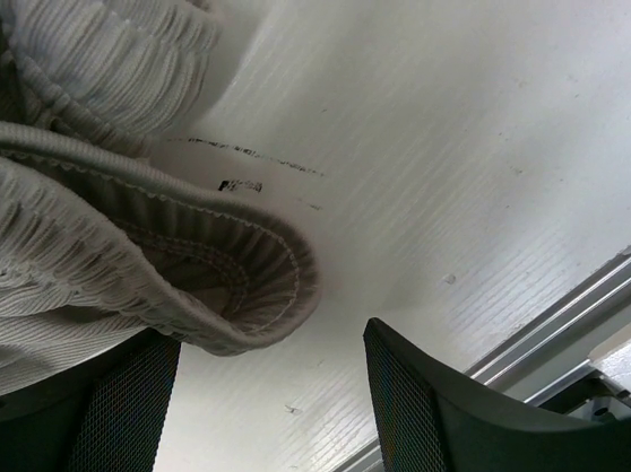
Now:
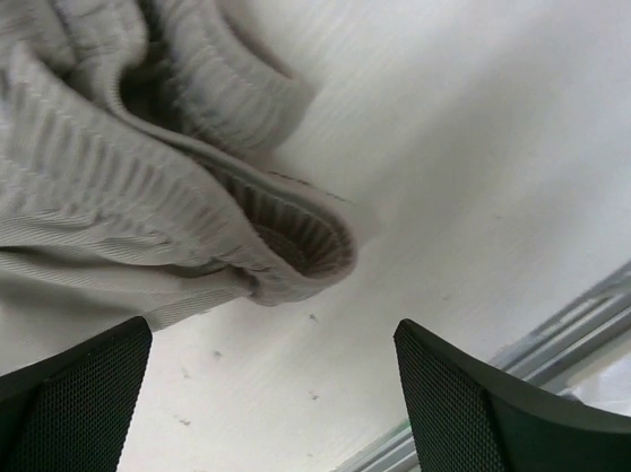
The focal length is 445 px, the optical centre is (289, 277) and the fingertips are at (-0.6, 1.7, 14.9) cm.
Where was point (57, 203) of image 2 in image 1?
out of view
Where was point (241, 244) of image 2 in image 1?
[145, 297]
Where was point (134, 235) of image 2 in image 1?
out of view
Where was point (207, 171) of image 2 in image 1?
[71, 187]
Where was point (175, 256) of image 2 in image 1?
[55, 301]
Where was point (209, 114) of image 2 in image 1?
[62, 78]
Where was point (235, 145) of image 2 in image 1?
[122, 129]
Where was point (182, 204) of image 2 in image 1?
[37, 238]
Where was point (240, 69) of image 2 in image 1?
out of view
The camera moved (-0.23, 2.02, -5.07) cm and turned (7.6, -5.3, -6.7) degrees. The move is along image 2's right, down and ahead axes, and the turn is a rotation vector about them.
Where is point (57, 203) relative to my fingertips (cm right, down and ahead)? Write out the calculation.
Same point in image 1: out of view, so can't triangulate
Estimated depth: about 13.2 cm
Right of the camera = (x - centre x) * depth / focal length = (57 - 289) * 13.2 / 445 = -6.9 cm
Down from the camera = (y - centre y) * depth / focal length = (203 - 277) * 13.2 / 445 = -2.2 cm
From the fingertips = (right, down, depth) - fingertips = (-6.9, -2.2, 13.2) - (-0.6, 1.7, 14.9) = (-6.3, -3.9, -1.7) cm
Is that point where the fingertips would close? no
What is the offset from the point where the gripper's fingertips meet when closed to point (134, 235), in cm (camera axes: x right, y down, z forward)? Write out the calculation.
Same point in image 1: out of view, so can't triangulate
Estimated depth: about 15.0 cm
Right of the camera = (x - centre x) * depth / focal length = (134 - 289) * 15.0 / 445 = -5.2 cm
Down from the camera = (y - centre y) * depth / focal length = (235 - 277) * 15.0 / 445 = -1.4 cm
From the fingertips = (right, down, depth) - fingertips = (-5.2, -1.4, 15.0) - (-0.6, 1.7, 14.9) = (-4.6, -3.1, 0.1) cm
Is that point where the fingertips would close? no
